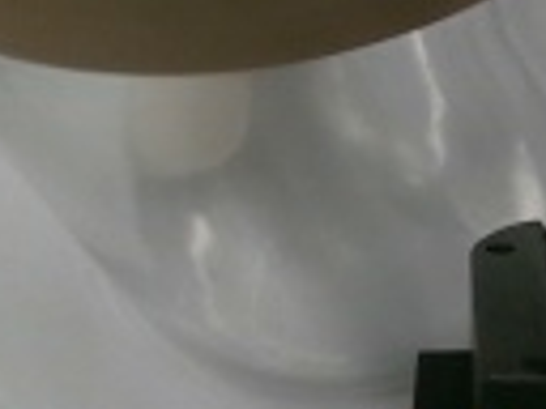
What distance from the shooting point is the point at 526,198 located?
135 millimetres

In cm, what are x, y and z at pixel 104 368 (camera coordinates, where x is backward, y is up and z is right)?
(-14.1, -2.4, -2.3)

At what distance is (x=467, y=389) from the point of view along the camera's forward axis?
0.085 meters

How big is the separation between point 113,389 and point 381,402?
0.038 metres

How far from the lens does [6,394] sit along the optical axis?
5.59 inches

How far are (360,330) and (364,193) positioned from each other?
0.022 meters

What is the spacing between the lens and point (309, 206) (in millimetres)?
135

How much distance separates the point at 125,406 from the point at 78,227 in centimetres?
3.1

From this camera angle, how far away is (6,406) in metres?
0.141

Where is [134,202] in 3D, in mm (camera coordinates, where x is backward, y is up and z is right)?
(-152, 0, -20)

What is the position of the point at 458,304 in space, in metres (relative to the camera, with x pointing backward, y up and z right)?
(-0.123, -0.014, 0.025)

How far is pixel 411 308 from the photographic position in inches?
4.84

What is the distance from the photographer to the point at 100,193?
15.3 cm

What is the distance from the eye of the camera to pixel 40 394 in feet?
0.462

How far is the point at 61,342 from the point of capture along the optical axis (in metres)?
0.144
